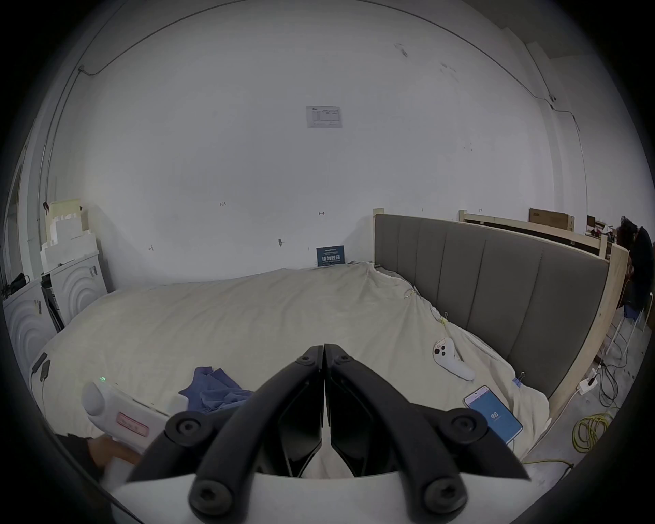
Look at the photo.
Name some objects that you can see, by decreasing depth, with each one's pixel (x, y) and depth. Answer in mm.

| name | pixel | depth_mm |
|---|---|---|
| dark blue sign | [329, 256] | 1249 |
| white paper notice | [317, 116] | 997 |
| white game controller | [444, 354] | 367 |
| blue cloth | [209, 391] | 318 |

